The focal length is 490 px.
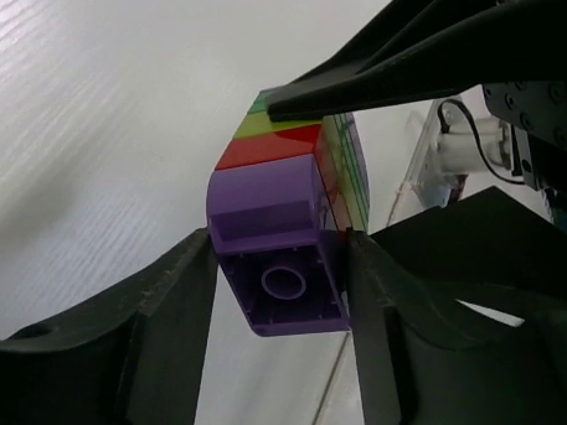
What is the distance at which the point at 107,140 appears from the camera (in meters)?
0.263

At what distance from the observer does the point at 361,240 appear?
13.1 cm

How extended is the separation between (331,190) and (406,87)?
39mm

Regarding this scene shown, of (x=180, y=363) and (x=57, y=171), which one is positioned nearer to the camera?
(x=180, y=363)

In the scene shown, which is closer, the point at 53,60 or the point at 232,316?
the point at 53,60

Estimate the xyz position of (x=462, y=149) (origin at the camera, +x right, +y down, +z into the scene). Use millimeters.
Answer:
(207, -73, 551)

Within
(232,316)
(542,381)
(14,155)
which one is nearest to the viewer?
(542,381)

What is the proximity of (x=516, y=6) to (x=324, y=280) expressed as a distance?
0.090 m

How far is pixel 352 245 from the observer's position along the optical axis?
0.128 m

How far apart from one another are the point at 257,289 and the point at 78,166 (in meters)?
0.144

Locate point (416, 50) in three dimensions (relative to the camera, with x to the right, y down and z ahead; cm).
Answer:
(3.5, -4.3, 12.3)

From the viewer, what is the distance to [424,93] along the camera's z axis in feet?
0.419

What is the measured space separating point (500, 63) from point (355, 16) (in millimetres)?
386

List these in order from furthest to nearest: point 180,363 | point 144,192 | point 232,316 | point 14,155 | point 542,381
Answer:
point 232,316 > point 144,192 > point 14,155 > point 180,363 > point 542,381

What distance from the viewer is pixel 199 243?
133mm

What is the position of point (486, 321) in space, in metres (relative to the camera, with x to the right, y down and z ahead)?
(0.032, 0.017, 0.076)

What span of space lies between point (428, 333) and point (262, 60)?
321 millimetres

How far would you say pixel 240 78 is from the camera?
340mm

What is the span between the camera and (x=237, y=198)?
13.5cm

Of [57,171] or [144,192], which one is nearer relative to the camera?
[57,171]

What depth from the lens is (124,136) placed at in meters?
0.271

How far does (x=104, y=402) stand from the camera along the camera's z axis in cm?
7.0

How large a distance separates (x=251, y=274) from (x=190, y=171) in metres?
0.169
